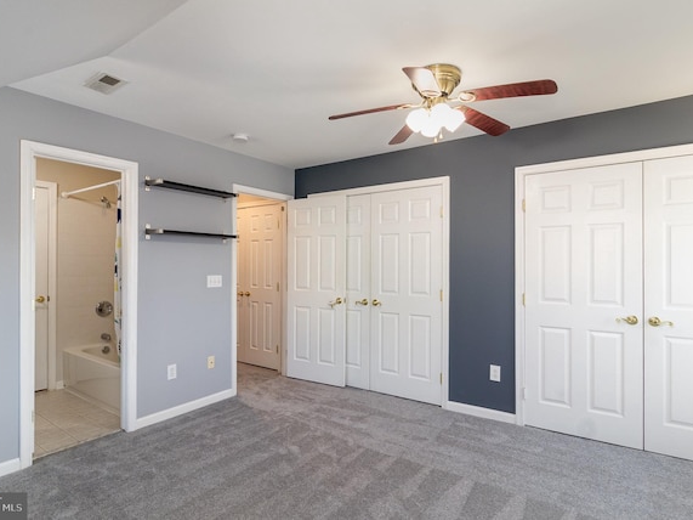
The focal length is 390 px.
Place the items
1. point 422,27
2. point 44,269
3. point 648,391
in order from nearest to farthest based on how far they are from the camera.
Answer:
point 422,27 < point 648,391 < point 44,269

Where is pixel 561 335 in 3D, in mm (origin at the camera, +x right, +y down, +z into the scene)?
(1682, 596, 3169)

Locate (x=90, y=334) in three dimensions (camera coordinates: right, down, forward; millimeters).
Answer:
(-2883, 839, 4322)

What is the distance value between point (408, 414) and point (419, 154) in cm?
239

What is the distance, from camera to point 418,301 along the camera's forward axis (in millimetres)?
3815

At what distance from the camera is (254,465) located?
2533 millimetres

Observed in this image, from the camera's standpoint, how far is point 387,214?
13.1 ft

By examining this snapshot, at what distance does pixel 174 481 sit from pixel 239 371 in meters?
2.47

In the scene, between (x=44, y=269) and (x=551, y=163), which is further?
(x=44, y=269)

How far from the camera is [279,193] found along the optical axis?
4.47m

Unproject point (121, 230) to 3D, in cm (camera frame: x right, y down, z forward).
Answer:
(-184, -24, 316)

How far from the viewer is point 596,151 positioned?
303 cm

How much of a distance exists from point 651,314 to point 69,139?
425 centimetres

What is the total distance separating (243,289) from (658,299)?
4242 millimetres

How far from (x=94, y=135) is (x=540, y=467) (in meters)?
3.86

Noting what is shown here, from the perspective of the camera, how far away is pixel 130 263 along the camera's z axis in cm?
305

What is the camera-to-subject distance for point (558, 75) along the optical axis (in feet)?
7.95

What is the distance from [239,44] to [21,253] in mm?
1918

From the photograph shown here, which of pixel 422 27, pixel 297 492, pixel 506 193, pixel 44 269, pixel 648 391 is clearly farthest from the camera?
pixel 44 269

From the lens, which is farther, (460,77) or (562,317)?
(562,317)

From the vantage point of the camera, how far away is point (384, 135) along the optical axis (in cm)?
345

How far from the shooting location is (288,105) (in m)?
2.77
